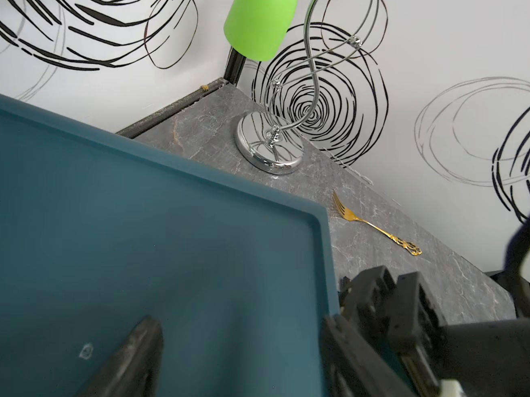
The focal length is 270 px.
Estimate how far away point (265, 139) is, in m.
0.525
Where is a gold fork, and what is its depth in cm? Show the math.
Pixel: (346, 213)
Edges: (333, 200), (415, 255)
Size in the image = √((415 - 333)² + (255 - 200)²) = 99 px
Actual size ≈ 17.5 cm
Distance = focal length · actual size / size in the image = 270 · 17.5 / 99 = 47.7 cm
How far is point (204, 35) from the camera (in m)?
0.525
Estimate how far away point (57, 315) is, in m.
0.101
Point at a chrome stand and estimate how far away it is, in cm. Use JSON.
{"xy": [268, 139], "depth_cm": 52.6}
